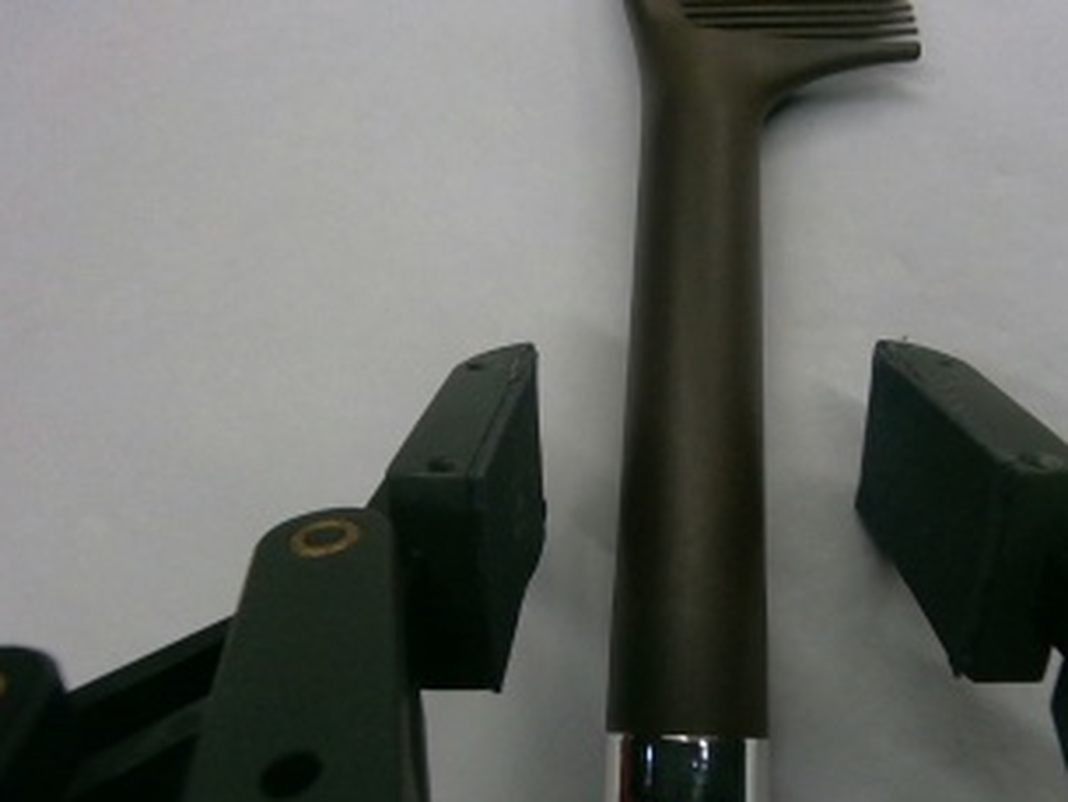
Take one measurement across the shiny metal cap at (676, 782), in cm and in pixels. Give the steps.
Physical span: about 1.7 cm
Endpoints: (611, 782), (765, 782)
Span in the image = 765 - 611 = 154 px
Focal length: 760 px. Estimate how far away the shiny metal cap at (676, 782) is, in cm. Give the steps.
Depth = focal length * physical span / span in the image = 760 * 1.7 / 154 = 8.4 cm
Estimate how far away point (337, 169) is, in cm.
13.9
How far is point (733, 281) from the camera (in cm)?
10.5
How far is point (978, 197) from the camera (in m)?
0.118
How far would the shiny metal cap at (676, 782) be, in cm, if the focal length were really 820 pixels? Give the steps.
Depth = focal length * physical span / span in the image = 820 * 1.7 / 154 = 9.1 cm
